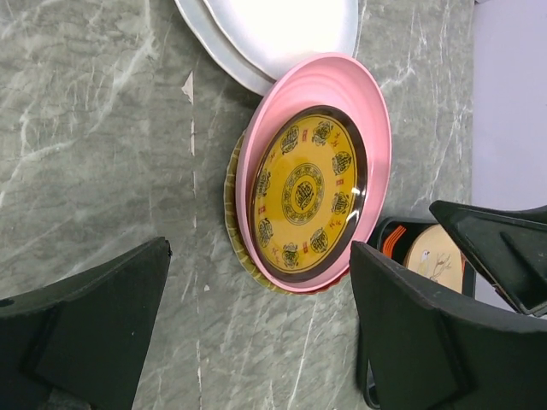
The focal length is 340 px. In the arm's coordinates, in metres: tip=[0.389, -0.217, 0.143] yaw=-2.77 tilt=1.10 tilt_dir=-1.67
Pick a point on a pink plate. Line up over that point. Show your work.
Pink plate: at (331, 79)
Where the gripper would land: (149, 234)
Gap right in the image ≈ 0.124 m
Gap up in the image ≈ 0.130 m
Image right, in the arm's axes = (cos(yaw), sin(yaw)) = (cos(-2.77), sin(-2.77)) = (-0.932, -0.363)
Image up, in the arm's axes = (-sin(yaw), cos(yaw)) = (0.363, -0.932)
Move = gap right · image right + gap up · image up = 0.124 · (-0.932, -0.363) + 0.130 · (0.363, -0.932) = (-0.068, -0.166) m
Goal = tip + move = (0.389, -0.217) + (-0.068, -0.166) = (0.321, -0.383) m
Length of the move = √((-0.068)² + (-0.166)²) = 0.179 m
Lined up before the move (within 0.02 m)? 0.179 ≥ 0.02, so no
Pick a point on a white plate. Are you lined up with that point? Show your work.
White plate: at (197, 16)
Where the gripper would land: (149, 234)
Gap right in the image ≈ 0.009 m
Gap up in the image ≈ 0.145 m
Image right, in the arm's axes = (cos(yaw), sin(yaw)) = (cos(-2.77), sin(-2.77)) = (-0.932, -0.363)
Image up, in the arm's axes = (-sin(yaw), cos(yaw)) = (0.363, -0.932)
Move = gap right · image right + gap up · image up = 0.009 · (-0.932, -0.363) + 0.145 · (0.363, -0.932) = (0.044, -0.138) m
Goal = tip + move = (0.389, -0.217) + (0.044, -0.138) = (0.433, -0.355) m
Length of the move = √(0.044² + (-0.138)²) = 0.145 m
Lined up (within 0.02 m)? 0.145 ≥ 0.02, so no
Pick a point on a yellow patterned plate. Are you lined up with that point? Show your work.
Yellow patterned plate: at (310, 179)
Where the gripper would land: (149, 234)
Gap right in the image ≈ 0.126 m
Gap up in the image ≈ 0.048 m
Image right, in the arm's axes = (cos(yaw), sin(yaw)) = (cos(-2.77), sin(-2.77)) = (-0.932, -0.363)
Image up, in the arm's axes = (-sin(yaw), cos(yaw)) = (0.363, -0.932)
Move = gap right · image right + gap up · image up = 0.126 · (-0.932, -0.363) + 0.048 · (0.363, -0.932) = (-0.100, -0.090) m
Goal = tip + move = (0.389, -0.217) + (-0.100, -0.090) = (0.289, -0.307) m
Length of the move = √((-0.100)² + (-0.090)²) = 0.135 m
Lined up (within 0.02 m)? 0.135 ≥ 0.02, so no
